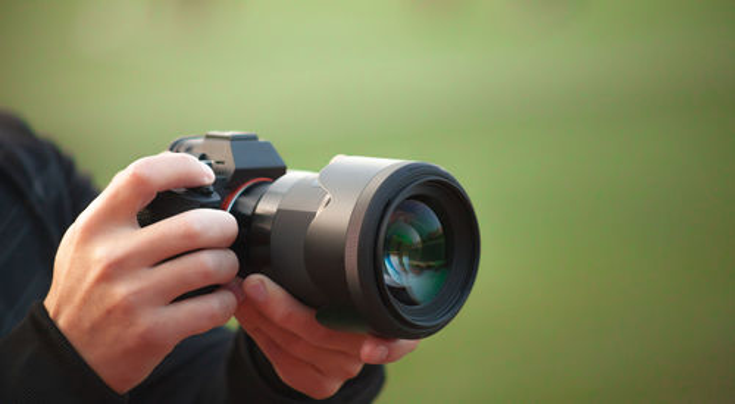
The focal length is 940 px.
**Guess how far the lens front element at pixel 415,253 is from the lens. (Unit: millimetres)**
approx. 533 mm

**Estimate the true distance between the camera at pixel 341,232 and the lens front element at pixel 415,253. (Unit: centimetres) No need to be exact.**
approx. 6 cm

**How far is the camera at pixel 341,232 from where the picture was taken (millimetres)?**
approx. 494 mm

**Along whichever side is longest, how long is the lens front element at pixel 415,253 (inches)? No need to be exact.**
approx. 2 in

